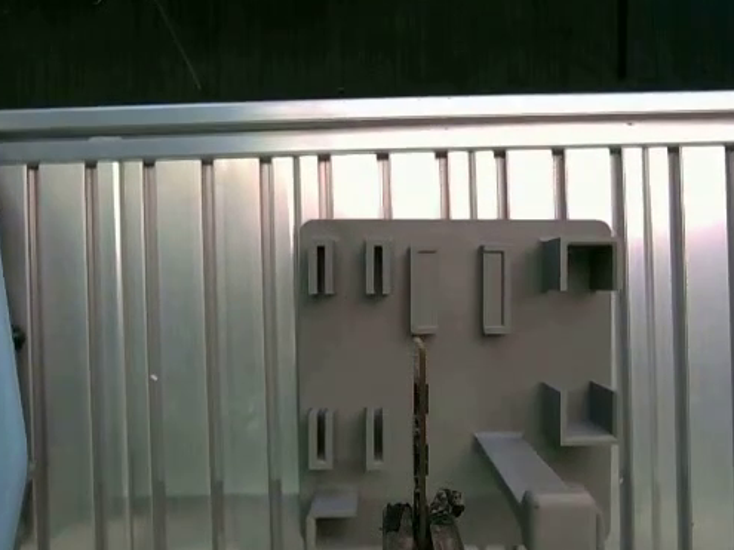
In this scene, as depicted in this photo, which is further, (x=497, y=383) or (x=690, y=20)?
(x=690, y=20)

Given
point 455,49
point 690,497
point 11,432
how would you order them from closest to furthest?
point 11,432, point 690,497, point 455,49

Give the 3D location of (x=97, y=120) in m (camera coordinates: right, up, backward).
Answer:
(-0.181, 0.103, -0.397)

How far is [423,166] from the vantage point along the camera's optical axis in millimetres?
396

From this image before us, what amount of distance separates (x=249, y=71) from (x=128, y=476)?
0.956m

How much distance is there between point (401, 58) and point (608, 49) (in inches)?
16.45

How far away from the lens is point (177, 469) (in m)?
0.394

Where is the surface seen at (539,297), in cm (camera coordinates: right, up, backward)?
(11.4, -1.5, -38.6)

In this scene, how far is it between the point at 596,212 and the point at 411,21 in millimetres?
915

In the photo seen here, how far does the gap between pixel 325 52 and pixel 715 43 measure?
794mm

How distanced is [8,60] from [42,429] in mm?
1073

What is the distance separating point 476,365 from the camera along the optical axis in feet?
1.266

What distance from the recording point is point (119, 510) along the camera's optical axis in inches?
15.52

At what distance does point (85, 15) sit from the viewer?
1.186 meters

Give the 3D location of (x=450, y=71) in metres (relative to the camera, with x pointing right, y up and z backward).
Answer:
(0.166, 0.404, -1.170)

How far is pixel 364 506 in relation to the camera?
38.7 cm

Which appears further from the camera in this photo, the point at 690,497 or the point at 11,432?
the point at 690,497

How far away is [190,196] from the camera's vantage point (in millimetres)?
397

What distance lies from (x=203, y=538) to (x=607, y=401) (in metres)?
0.279

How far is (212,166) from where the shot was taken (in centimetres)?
39.9

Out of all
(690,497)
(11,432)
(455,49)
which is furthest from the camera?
(455,49)

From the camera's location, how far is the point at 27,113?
1.307 feet

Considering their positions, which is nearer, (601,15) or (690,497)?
(690,497)
